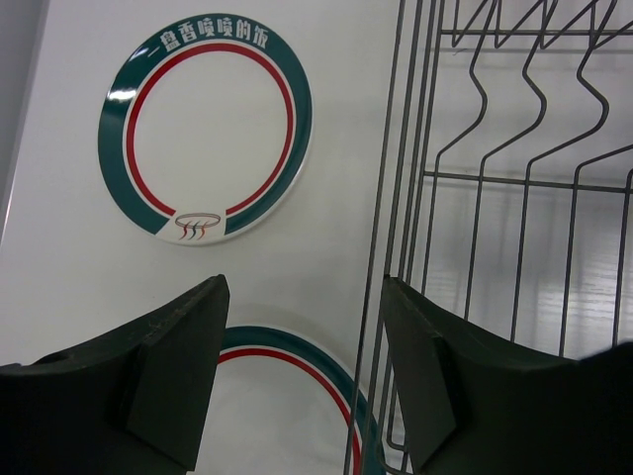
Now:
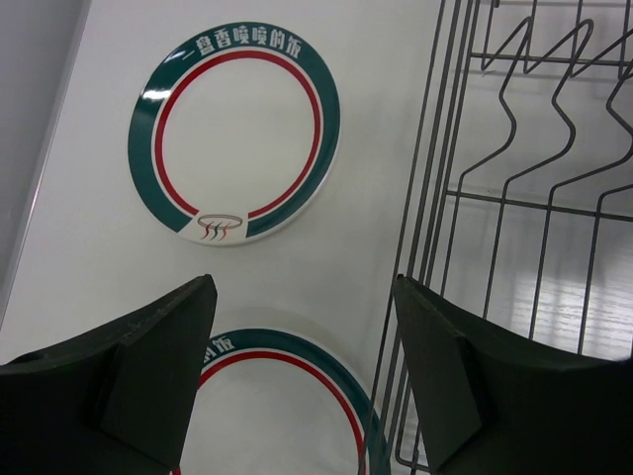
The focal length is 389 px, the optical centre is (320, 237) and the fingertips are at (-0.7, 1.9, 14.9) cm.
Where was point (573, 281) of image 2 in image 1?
[555, 256]
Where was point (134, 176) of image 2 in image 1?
[106, 180]
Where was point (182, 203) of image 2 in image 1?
[158, 204]
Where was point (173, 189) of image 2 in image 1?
[148, 190]
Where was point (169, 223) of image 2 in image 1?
[146, 225]
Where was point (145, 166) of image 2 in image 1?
[118, 169]
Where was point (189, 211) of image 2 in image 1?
[166, 211]
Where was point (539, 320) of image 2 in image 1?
[523, 296]
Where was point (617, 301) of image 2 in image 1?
[599, 272]
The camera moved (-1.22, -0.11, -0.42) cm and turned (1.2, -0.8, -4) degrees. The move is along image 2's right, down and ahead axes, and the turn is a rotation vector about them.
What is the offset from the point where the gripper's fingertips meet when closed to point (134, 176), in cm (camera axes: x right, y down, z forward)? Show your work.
In image 1: (106, 180)
Lens distortion: small
Corrected for the turn = (106, 180) rotated by (-1.2, 0.8, 4) degrees = (118, 174)
Parallax in x = 118 - 134 = -16 px
Pixels from centre = 118 - 320 = -202 px
Depth = (focal length * move right - pixels from centre * move ahead) / parallax = (389 * (-1.22) - (-202) * (-0.42)) / (-16) = (-474.58 - 84.84) / (-16) = -559.42 / (-16) = 35.0 cm
Right of the camera ≈ -16.9 cm
Down from the camera ≈ -5.6 cm
From the fingertips = (right, down, depth) - fingertips = (-16.9, -5.6, 35.0) - (-0.7, 1.9, 14.9) = (-16.2, -7.5, 20.1) cm
Between the fingers? no
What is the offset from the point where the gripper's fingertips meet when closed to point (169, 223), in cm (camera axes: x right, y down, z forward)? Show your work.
In image 1: (146, 225)
Lens distortion: small, but the parallax is too slight for a reliable depth
Depth by eye ≈ 33.5 cm
Right of the camera = (x - centre x) * depth / focal length = (169 - 320) * 33.5 / 389 = -13.0 cm
Down from the camera = (y - centre y) * depth / focal length = (223 - 237) * 33.5 / 389 = -1.2 cm
From the fingertips = (right, down, depth) - fingertips = (-13.0, -1.2, 33.5) - (-0.7, 1.9, 14.9) = (-12.3, -3.1, 18.6) cm
Between the fingers? no
